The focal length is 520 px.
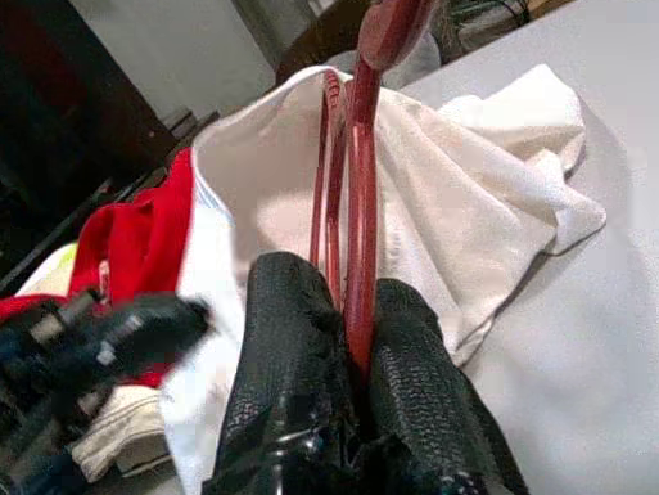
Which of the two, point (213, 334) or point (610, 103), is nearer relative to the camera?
point (213, 334)

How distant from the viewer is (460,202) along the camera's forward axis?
284 mm

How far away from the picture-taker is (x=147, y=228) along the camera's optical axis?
508 mm

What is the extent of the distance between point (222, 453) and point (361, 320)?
0.02m

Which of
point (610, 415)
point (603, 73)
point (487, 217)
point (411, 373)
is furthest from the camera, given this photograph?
point (603, 73)

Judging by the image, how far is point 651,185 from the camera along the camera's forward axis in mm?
290

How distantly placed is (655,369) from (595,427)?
33 mm

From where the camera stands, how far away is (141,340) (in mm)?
207

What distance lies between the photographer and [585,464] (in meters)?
0.20

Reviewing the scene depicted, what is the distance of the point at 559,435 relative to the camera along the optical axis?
21.1 cm

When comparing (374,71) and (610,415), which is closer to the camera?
(374,71)

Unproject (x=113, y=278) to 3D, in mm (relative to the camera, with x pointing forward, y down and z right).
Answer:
(490, 30, -211)

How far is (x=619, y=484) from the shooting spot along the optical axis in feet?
0.61

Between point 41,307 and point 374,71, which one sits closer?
point 374,71

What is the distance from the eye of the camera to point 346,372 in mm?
66

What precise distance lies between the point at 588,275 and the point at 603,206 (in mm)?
58

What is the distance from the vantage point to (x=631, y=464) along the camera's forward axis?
0.617ft

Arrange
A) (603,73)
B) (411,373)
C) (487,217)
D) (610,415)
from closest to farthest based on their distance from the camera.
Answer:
(411,373) < (610,415) < (487,217) < (603,73)

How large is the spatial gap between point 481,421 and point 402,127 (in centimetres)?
22.9

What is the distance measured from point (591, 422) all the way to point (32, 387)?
0.23 m

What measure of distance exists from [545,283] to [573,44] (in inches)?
13.01

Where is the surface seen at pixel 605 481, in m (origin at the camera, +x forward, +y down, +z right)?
(0.189, 0.083, 0.097)

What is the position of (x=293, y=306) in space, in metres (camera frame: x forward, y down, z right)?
(0.074, 0.009, -0.005)
